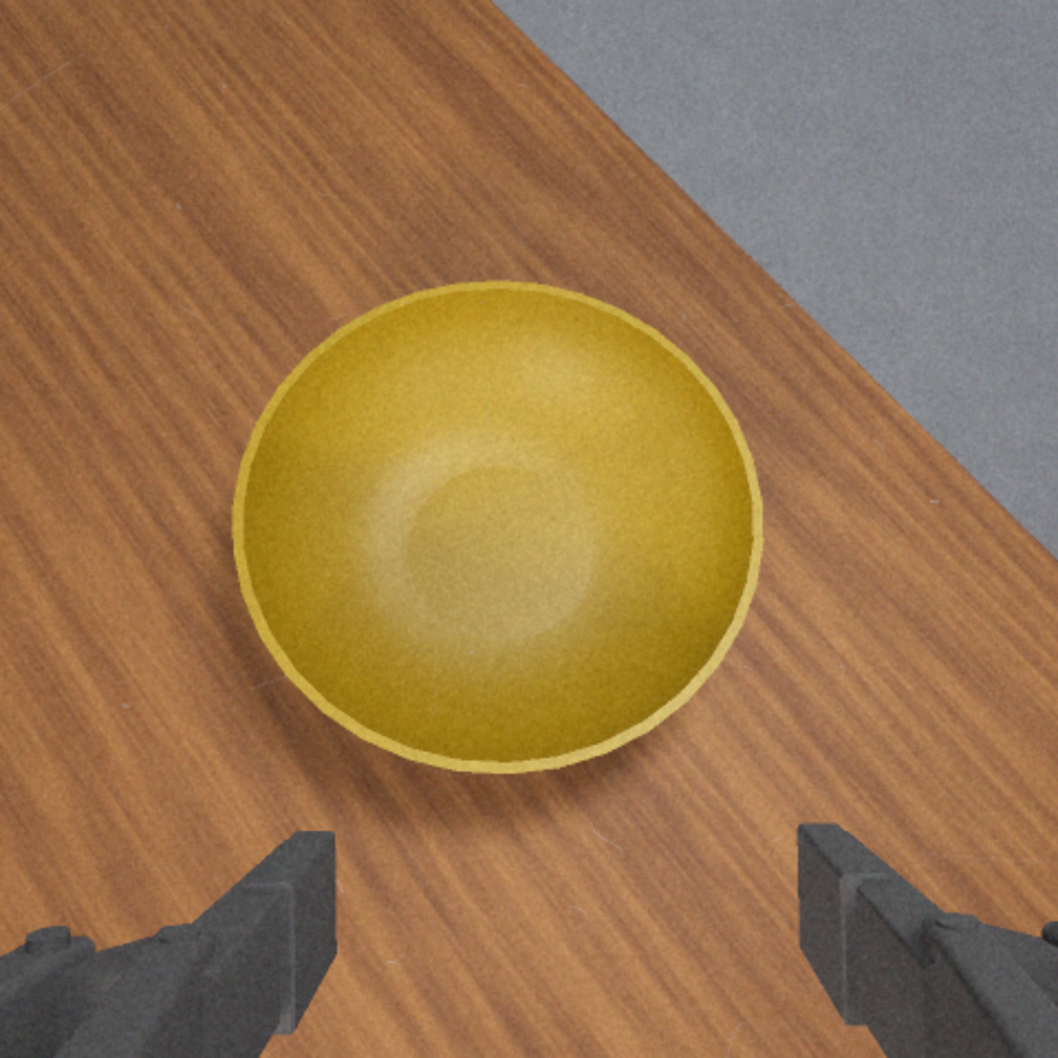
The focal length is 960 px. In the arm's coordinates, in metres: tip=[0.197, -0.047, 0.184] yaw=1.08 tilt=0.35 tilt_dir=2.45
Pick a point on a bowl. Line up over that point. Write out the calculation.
Bowl: at (497, 527)
Going straight down, the gripper lands at: (530, 892)
Offset right in the image: about -0.011 m
Offset up in the image: about 0.116 m
Image right, in the arm's axes = (cos(yaw), sin(yaw)) = (cos(1.08), sin(1.08)) = (0.471, 0.882)
Image up, in the arm's axes = (-sin(yaw), cos(yaw)) = (-0.882, 0.471)
Move = offset right * image right + offset up * image up = -0.011 * (0.471, 0.882) + 0.116 * (-0.882, 0.471) = (-0.107, 0.045) m
Target = tip + move = (0.197, -0.047) + (-0.107, 0.045) = (0.090, -0.002) m
Distance to move = sqrt((-0.107)^2 + 0.045^2) = 0.116 m
Lined up already (within 0.02 m)? 0.116 >= 0.02, so no
